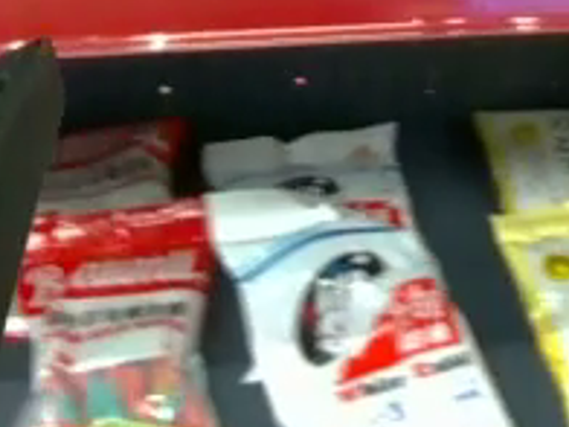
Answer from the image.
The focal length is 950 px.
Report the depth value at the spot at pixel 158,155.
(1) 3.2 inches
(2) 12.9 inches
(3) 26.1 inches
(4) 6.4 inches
(3)
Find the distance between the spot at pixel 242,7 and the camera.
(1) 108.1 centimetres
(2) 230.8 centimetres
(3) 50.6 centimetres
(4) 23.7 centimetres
(4)
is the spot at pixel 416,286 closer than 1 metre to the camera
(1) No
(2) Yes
(2)
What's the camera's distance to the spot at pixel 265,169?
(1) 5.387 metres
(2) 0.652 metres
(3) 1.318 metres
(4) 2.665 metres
(2)
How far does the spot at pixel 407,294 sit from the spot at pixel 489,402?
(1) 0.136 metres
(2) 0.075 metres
(2)
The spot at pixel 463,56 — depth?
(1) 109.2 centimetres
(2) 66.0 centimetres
(2)
